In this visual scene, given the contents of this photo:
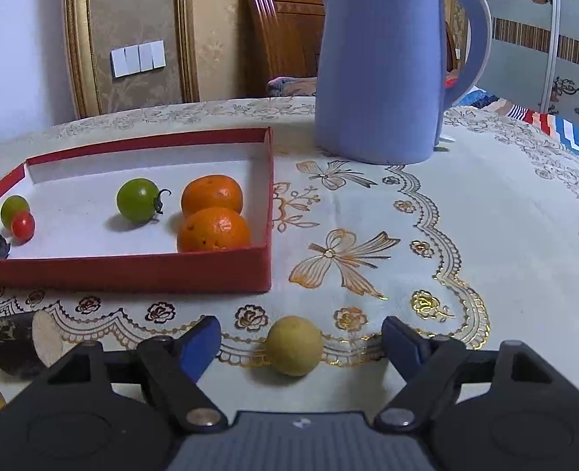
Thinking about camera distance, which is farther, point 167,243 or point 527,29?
point 527,29

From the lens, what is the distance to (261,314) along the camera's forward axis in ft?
0.581

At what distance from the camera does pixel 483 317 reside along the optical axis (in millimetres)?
166

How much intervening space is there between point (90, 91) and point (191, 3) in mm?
434

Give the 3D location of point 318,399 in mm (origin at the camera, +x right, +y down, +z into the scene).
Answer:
(13, 73, 134)

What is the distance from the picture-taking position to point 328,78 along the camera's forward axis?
13.19 inches

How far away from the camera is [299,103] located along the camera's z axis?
556 millimetres

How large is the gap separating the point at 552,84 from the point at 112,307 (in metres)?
3.642

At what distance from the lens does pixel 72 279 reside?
177 mm

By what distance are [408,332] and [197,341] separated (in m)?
0.076

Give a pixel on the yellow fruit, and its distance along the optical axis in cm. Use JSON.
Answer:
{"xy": [295, 345], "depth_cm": 13.8}

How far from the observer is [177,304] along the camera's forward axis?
0.600ft

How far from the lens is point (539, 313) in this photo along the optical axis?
0.534 ft

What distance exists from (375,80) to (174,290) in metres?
0.270

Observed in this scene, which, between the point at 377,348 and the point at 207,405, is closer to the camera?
the point at 207,405

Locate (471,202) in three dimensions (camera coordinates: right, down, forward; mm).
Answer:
(168, -31, 272)

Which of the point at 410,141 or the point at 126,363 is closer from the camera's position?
the point at 126,363

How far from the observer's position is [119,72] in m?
0.826
